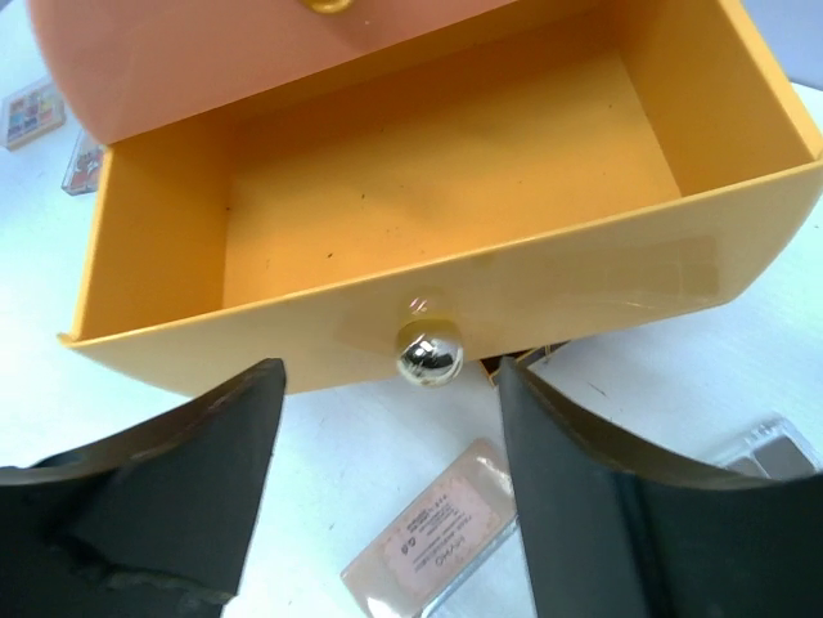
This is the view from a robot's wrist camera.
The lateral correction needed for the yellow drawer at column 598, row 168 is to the right.
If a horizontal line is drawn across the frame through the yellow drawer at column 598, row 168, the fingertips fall below it.
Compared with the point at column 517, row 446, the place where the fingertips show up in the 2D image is higher.
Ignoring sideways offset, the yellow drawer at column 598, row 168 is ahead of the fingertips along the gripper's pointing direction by 0.10 meters.
